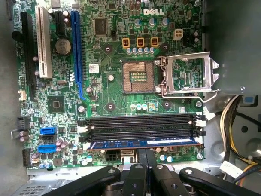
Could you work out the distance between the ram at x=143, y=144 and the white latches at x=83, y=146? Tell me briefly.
Looks like 7.4 cm.
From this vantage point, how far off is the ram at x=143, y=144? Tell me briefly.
The depth is 20.6 cm.
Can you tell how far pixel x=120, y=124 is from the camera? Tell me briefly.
Estimated at 22.1 cm.
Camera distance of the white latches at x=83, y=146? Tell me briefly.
I'd estimate 20.9 cm.
